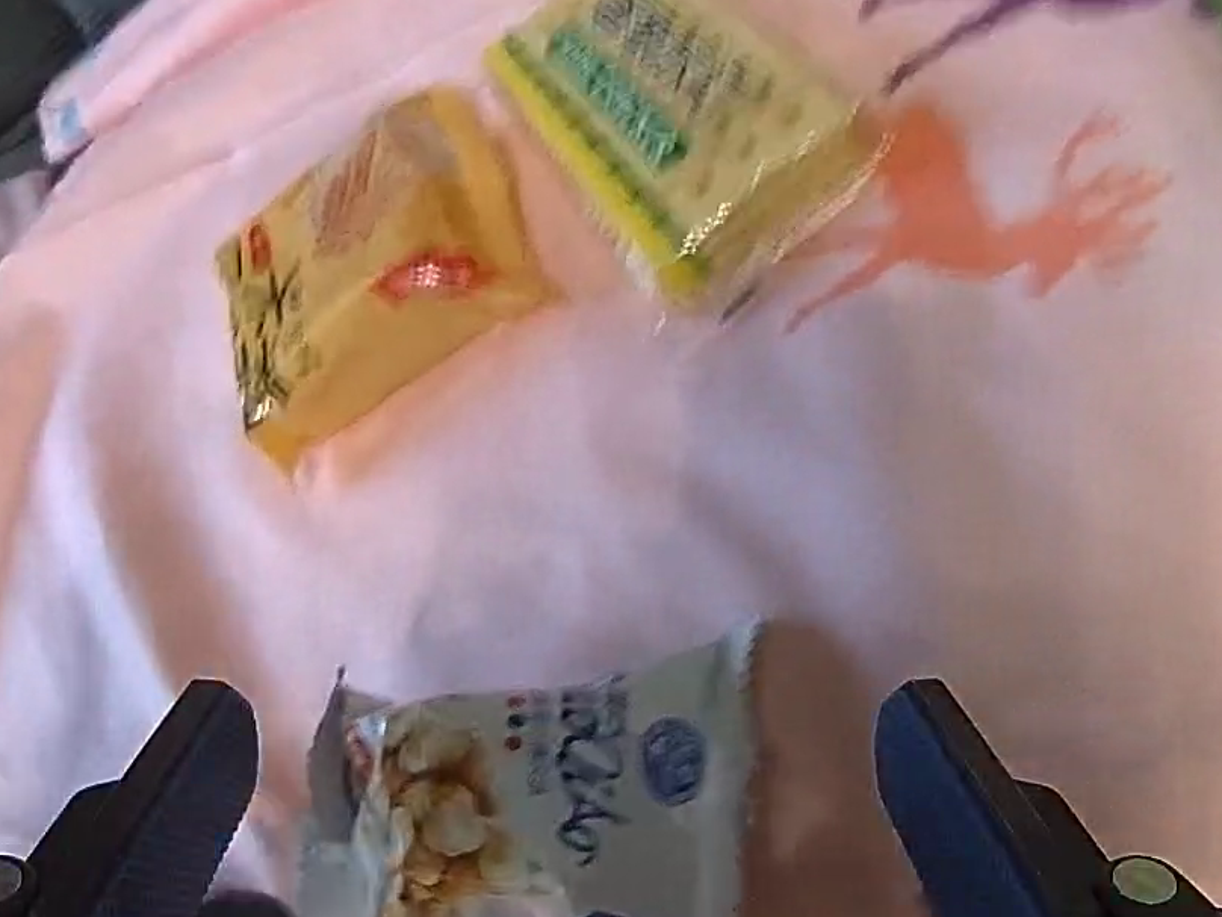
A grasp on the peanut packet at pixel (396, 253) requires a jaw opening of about 3.0 inches.
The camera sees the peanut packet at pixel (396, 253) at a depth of 7.6 inches.
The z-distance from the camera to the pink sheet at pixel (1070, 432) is 5.3 inches.
